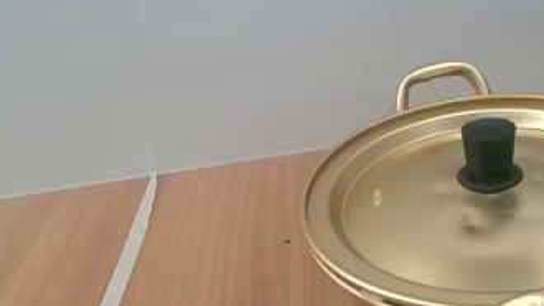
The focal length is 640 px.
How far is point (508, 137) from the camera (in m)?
0.266
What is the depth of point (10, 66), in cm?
46.1
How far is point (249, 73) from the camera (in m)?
0.470
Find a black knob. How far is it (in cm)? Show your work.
Location: (488, 155)
Endpoints: (489, 117), (489, 193)
Apparent span = 193 − 117 = 76 px
True span ≈ 3.3 cm
Depth = focal length × true span / apparent span = 640 × 3.3 / 76 = 27.8 cm
